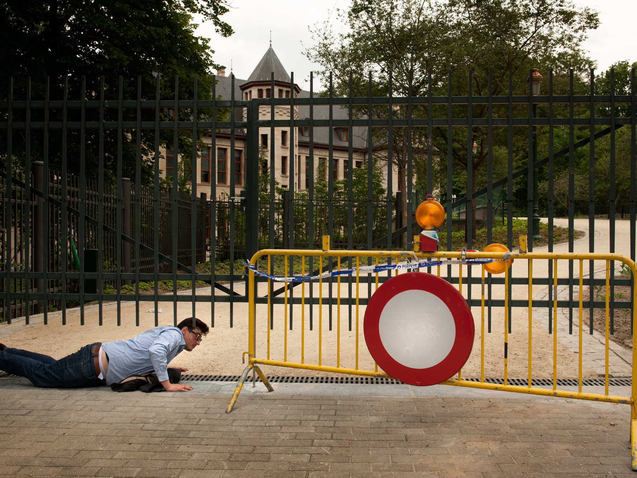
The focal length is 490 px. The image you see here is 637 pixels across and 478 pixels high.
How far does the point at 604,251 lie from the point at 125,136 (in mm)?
17684

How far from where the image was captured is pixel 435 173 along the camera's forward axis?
2859cm

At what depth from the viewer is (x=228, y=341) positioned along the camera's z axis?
708cm

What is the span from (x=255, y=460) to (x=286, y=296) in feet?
6.41

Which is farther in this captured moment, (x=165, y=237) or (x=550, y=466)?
(x=165, y=237)

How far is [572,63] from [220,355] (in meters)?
22.2

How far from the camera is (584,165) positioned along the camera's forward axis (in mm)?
56944

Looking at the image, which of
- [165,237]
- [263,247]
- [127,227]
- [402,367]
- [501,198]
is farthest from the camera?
[501,198]

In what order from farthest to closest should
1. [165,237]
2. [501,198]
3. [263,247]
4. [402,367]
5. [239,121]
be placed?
[501,198] > [263,247] > [165,237] > [239,121] > [402,367]

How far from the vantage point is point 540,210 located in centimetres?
3792

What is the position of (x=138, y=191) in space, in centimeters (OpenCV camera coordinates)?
(-202, -53, 552)

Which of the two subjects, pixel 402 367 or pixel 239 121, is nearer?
pixel 402 367

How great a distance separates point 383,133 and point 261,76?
26.1 m

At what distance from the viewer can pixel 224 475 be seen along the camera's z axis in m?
3.23

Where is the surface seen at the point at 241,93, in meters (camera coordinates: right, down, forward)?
(-7.68, -14.45, 49.14)

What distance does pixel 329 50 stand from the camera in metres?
25.3

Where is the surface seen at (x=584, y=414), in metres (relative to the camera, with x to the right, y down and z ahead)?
(2.27, 1.50, 4.24)

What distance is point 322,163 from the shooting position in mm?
36378

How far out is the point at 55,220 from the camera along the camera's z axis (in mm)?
9352

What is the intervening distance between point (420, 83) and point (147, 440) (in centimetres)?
2128

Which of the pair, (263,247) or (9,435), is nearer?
(9,435)

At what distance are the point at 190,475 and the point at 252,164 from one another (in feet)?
10.9

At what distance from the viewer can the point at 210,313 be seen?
29.6ft
